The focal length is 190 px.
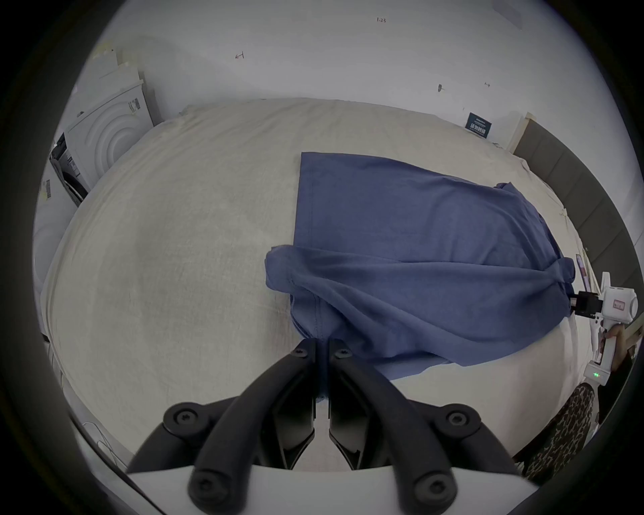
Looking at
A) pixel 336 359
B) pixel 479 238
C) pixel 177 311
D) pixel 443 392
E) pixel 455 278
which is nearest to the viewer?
pixel 336 359

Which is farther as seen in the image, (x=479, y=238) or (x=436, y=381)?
(x=479, y=238)

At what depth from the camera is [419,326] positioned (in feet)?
0.49

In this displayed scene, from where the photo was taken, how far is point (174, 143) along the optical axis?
377 mm

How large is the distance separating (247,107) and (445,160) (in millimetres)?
695

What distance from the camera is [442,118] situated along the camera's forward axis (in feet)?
2.24

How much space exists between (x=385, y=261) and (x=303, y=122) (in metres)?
0.43

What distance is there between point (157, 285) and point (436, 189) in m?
0.42

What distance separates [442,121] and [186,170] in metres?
1.04

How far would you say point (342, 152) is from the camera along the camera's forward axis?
314 millimetres

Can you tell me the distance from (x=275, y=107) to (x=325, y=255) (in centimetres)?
64.2

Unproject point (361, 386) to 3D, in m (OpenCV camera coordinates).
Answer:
(0.016, 0.051, 0.064)

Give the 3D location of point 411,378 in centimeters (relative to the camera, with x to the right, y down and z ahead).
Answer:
(7.8, 10.6, 13.4)

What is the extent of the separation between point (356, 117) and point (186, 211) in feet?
1.68

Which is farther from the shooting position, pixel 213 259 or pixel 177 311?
pixel 213 259

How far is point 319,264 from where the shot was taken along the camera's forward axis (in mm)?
185

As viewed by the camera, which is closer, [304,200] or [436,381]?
[436,381]

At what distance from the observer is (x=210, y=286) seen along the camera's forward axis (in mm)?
172

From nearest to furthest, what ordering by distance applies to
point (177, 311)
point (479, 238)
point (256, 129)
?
point (177, 311), point (479, 238), point (256, 129)

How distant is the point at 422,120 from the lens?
1.824 feet

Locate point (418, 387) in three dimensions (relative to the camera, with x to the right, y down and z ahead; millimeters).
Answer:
(85, 115, 130)

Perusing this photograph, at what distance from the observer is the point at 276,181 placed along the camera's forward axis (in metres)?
0.26

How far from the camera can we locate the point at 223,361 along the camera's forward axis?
0.14 meters
